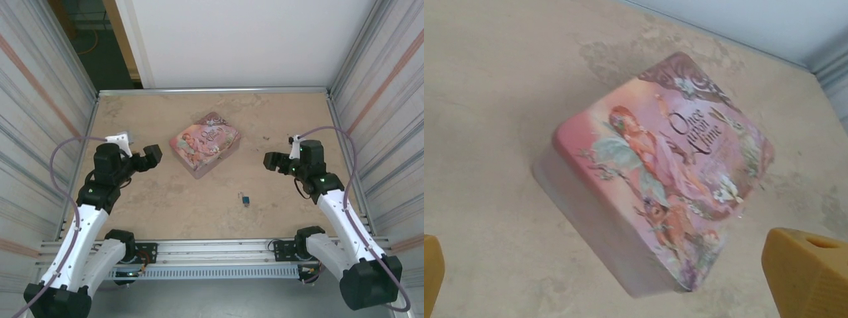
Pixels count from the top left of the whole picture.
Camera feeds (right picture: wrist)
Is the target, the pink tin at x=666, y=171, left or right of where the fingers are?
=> right
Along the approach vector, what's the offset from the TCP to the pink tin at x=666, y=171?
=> 192 millimetres
